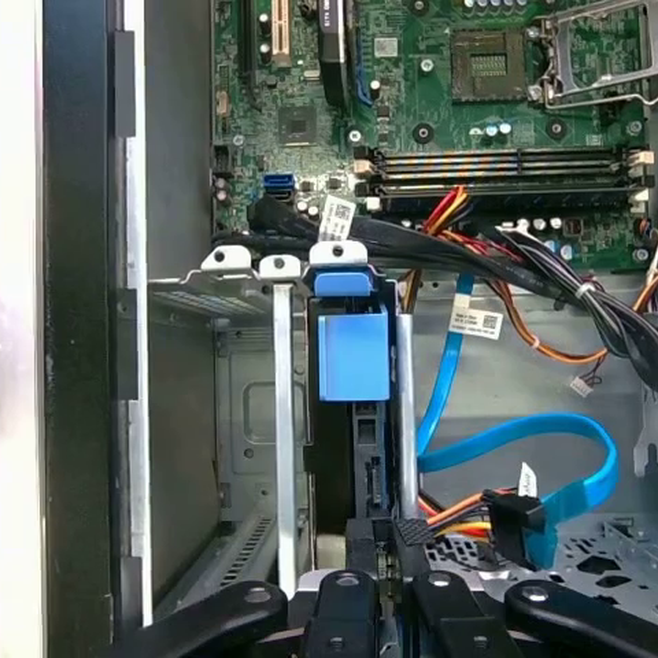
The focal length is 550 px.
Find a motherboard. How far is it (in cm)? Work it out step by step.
Position in the image: (374, 103)
Edge pixels: (214, 135), (646, 135)
Apparent size = 646 - 214 = 432 px
Real size ≈ 24.5 cm
Distance from the camera = focal length * real size / apparent size = 550 * 24.5 / 432 = 31.2 cm
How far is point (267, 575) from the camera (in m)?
0.222
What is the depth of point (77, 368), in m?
0.149
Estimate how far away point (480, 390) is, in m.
0.319
